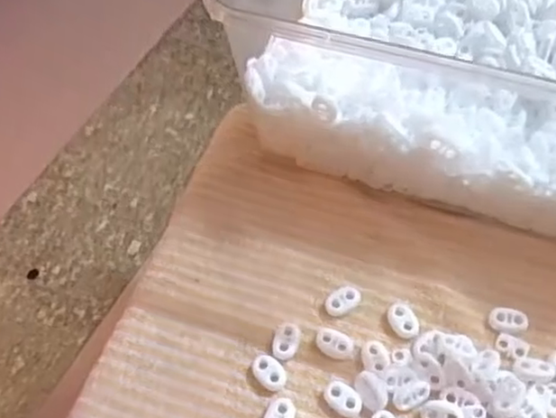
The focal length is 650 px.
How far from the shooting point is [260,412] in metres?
0.361

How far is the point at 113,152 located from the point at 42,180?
0.413 ft

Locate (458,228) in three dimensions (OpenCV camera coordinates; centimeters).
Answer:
(11.5, 1.3, 41.8)

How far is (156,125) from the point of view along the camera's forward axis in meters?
1.175

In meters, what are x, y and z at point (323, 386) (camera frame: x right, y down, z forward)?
(0.026, 0.101, 0.368)

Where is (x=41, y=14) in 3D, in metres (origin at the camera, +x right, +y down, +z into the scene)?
(-0.570, -0.467, 1.602)

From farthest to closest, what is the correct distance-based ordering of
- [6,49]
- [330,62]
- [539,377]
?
[6,49], [330,62], [539,377]

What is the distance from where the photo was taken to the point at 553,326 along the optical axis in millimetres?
388

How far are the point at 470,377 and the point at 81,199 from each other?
2.742 feet

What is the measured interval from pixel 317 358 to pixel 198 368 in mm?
70

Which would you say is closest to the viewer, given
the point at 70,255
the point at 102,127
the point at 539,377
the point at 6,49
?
the point at 539,377

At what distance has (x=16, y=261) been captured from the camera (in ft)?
3.287

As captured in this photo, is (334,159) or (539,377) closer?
(539,377)

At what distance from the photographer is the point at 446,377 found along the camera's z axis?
36.3cm

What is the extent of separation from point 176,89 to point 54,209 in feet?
1.059

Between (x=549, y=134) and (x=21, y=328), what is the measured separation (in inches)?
31.16

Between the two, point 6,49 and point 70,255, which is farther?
point 6,49

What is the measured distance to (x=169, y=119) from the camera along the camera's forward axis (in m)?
1.183

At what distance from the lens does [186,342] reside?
385 millimetres

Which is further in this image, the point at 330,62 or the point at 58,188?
the point at 58,188

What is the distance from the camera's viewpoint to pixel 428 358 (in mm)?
369

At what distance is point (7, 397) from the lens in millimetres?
885
